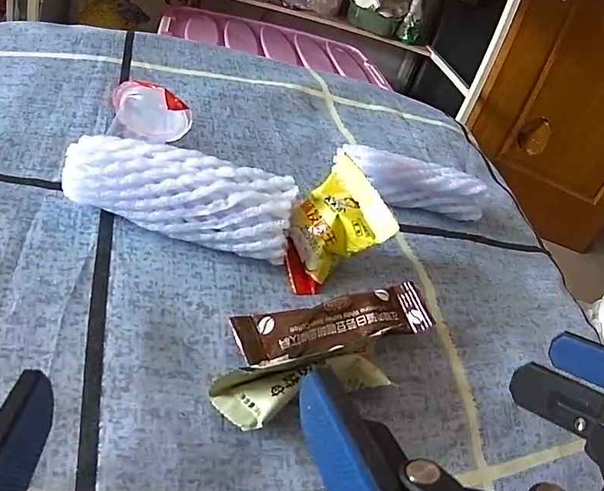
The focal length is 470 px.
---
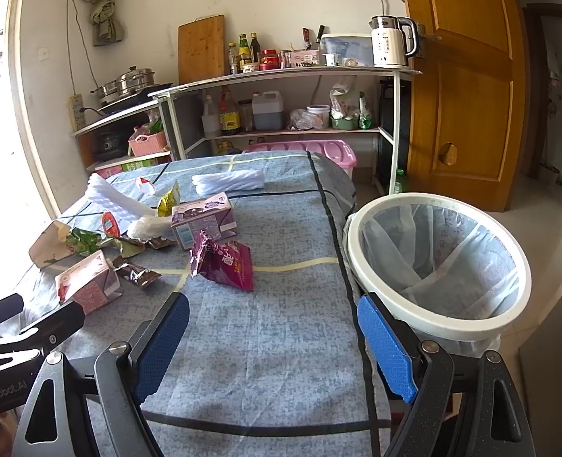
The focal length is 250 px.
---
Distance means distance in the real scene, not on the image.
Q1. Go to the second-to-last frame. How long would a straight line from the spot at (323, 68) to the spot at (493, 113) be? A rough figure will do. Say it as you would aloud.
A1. Fifty-four centimetres

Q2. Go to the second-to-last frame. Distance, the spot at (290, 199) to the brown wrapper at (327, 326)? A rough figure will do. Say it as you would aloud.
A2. Six centimetres

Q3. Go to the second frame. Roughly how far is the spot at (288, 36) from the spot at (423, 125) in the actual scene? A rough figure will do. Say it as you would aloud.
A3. Eighty-six centimetres

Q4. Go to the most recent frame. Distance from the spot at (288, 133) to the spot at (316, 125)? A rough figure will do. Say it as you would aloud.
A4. Fifteen centimetres

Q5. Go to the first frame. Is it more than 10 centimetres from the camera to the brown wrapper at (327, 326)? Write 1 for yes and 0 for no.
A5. 1

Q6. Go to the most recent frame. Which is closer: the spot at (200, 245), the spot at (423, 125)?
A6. The spot at (200, 245)

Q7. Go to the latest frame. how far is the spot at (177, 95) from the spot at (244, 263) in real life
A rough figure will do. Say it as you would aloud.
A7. One hundred thirteen centimetres

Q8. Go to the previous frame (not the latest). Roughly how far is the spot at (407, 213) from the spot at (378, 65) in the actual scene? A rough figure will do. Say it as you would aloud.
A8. One hundred eighteen centimetres

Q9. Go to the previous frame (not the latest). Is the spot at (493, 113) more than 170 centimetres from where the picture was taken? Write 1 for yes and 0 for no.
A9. 0

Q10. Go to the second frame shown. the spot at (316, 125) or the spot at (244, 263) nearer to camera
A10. The spot at (244, 263)

